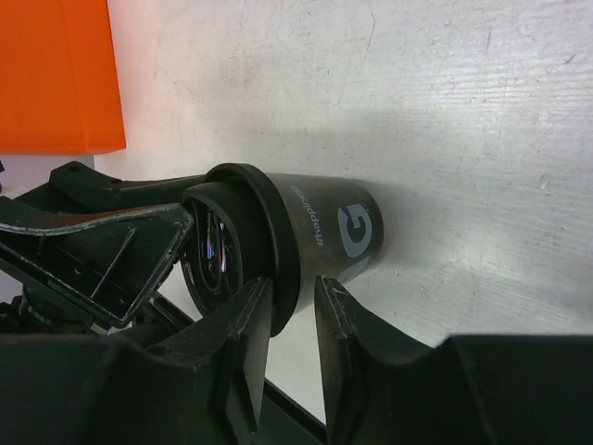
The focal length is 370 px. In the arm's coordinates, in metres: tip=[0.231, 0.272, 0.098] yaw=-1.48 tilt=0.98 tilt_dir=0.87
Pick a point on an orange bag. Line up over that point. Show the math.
Orange bag: pixel (60, 108)
Where the gripper would land: (296, 264)
Error right in the image ≈ -0.435 m
Error up in the image ≈ 0.084 m
Image right, in the arm's axes = (cos(yaw), sin(yaw)) = (cos(-1.48), sin(-1.48)) = (0.091, -0.996)
Image up, in the arm's axes = (-sin(yaw), cos(yaw)) = (0.996, 0.091)
Move = error right × image right + error up × image up = -0.435 × (0.091, -0.996) + 0.084 × (0.996, 0.091) = (0.044, 0.441) m
Target = tip + move = (0.231, 0.272) + (0.044, 0.441) = (0.275, 0.713) m
Distance to move = √(0.044² + 0.441²) = 0.443 m
Already lined up (within 0.02 m)? 0.443 ≥ 0.02, so no
